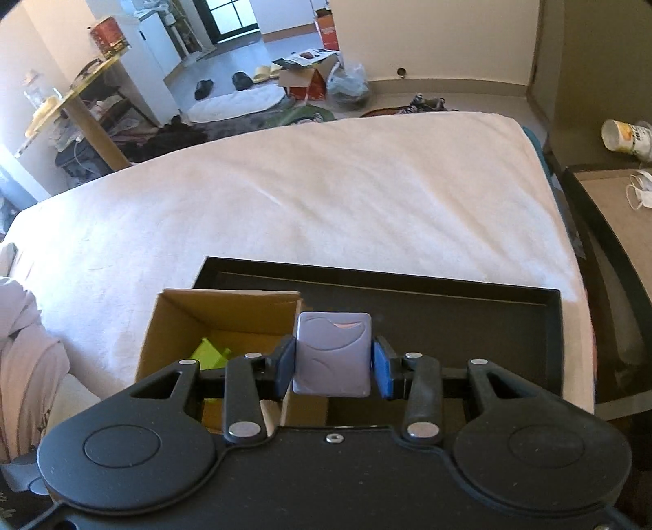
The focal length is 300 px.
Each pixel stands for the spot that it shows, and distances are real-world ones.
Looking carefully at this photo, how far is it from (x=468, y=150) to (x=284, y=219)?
27.1cm

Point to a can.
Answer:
(626,136)

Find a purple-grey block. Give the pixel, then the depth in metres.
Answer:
(333, 354), 0.127 metres

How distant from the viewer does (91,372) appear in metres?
0.326

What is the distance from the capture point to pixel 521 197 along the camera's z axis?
0.315 m

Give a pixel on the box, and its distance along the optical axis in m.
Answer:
[162,326], 0.244 m

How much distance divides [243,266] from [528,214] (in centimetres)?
34.2

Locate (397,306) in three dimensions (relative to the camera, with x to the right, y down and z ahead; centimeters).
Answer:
(6.1, 3.5, 29.6)

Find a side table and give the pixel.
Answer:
(611,212)

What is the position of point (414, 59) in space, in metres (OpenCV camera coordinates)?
(0.341, -0.919, 1.049)

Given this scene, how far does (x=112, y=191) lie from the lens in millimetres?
539

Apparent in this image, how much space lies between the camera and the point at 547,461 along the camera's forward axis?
0.128 ft

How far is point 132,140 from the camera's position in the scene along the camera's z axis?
1.256m

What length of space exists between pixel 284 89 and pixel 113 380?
4.726 ft

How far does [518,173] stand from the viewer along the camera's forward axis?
332mm

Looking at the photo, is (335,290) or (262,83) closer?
(335,290)

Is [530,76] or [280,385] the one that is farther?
[530,76]

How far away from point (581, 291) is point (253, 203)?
0.429 meters

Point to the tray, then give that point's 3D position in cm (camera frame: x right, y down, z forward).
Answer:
(448, 321), at (10.9, 4.8, 27.8)

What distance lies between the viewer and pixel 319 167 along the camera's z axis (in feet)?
1.356

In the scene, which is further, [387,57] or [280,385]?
[387,57]

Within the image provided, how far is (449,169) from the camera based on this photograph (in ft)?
1.185
